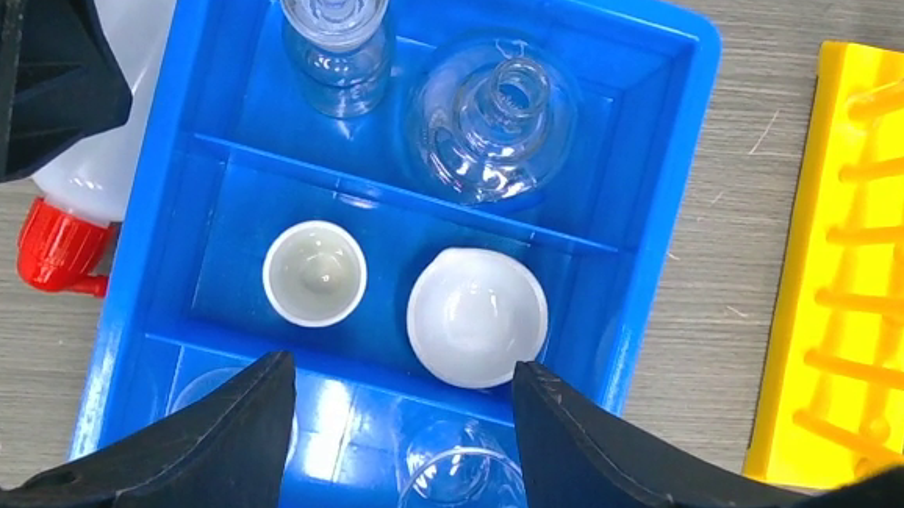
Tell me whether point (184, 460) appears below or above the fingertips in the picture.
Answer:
below
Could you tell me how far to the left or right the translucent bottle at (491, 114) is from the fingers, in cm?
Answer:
right by 3.2
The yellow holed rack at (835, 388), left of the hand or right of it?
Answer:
right
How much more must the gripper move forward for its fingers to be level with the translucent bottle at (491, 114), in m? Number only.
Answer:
0.121
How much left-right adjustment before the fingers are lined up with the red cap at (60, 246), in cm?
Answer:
left by 14.9
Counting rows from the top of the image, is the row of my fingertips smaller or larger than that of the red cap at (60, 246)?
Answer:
larger
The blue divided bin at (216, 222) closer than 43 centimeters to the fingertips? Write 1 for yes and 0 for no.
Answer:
1
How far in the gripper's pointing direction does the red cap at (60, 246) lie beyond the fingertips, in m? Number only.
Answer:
0.103
